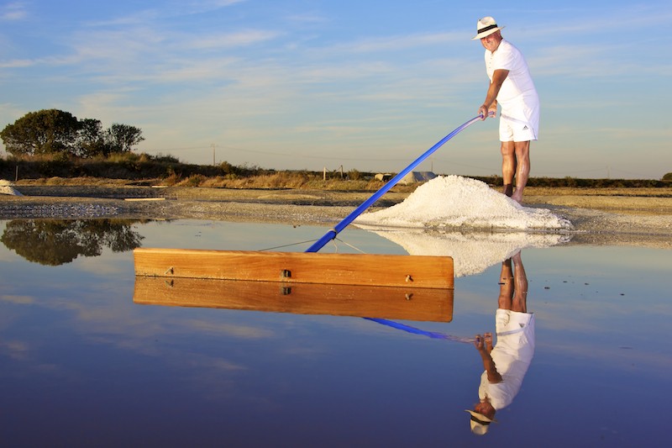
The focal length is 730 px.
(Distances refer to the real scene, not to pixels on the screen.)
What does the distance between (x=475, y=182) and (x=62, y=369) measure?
7.32 metres

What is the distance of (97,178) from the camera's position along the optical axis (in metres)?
26.4

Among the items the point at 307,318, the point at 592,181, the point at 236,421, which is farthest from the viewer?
the point at 592,181

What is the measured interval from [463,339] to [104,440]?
4.61 ft

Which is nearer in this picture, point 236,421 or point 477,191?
point 236,421

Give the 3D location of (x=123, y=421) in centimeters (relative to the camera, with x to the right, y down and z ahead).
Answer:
(-50, 46, 171)

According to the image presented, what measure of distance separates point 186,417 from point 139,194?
15853mm

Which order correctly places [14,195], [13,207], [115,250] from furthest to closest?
[14,195], [13,207], [115,250]

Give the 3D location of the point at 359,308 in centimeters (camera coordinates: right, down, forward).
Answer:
(11, 37, 323)

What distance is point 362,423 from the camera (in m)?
1.71

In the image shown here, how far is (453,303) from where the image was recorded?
340 centimetres

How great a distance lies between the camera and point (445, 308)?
10.7 ft

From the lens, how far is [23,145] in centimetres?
4291

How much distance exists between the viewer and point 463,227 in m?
8.02

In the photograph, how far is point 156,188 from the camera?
18250 millimetres

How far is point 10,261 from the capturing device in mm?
4715

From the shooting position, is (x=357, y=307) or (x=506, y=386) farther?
(x=357, y=307)

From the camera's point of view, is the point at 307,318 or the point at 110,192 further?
the point at 110,192

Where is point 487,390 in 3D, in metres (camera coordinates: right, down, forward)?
(0.41, 0.45, 1.97)

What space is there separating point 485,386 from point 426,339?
24.6 inches

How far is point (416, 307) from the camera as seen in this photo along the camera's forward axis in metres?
3.31

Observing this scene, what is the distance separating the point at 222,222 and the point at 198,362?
657 centimetres

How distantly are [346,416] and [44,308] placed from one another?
1.89 m
